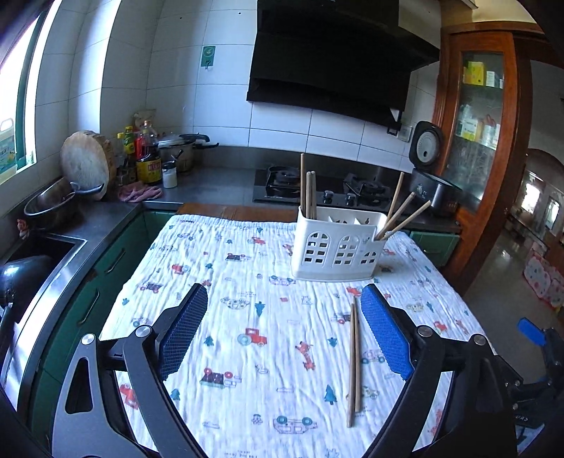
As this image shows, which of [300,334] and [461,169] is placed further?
[461,169]

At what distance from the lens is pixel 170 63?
2.760ft

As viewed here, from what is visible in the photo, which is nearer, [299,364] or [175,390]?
[175,390]

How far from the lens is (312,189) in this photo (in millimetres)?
338

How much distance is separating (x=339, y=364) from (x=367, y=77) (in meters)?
1.264

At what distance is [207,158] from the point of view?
3.761ft

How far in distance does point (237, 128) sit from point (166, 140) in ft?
1.323

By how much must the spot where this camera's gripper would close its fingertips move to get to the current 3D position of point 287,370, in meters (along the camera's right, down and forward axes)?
(0.004, 0.174, 0.139)

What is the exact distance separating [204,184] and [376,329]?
3.082 ft

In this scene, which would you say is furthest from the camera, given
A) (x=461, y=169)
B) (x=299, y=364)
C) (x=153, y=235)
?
(x=461, y=169)

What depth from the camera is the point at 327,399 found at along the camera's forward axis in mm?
229

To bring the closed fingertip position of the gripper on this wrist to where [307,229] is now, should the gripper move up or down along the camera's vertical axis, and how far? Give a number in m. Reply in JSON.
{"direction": "up", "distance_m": 0.031}

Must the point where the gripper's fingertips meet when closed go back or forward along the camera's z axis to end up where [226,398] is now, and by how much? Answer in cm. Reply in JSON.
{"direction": "forward", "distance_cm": 8.5}

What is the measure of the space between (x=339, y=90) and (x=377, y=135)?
1.298ft

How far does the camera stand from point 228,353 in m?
0.281

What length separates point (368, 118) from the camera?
3.498 feet

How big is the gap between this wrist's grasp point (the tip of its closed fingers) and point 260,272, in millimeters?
336

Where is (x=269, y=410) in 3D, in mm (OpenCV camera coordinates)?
(-19, 240, 209)

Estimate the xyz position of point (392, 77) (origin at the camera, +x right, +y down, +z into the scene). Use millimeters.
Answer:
(617, -858, 905)

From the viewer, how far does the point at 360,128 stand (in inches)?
45.41

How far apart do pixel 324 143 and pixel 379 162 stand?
39.4 centimetres

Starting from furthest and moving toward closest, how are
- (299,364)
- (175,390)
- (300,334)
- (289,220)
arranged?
(289,220) > (300,334) > (299,364) > (175,390)

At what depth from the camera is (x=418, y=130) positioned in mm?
995

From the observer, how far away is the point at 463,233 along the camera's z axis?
92.4 centimetres

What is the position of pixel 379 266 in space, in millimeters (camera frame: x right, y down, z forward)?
(245, 102, 522)

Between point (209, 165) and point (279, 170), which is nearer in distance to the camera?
point (279, 170)

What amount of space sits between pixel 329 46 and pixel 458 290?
1.616 metres
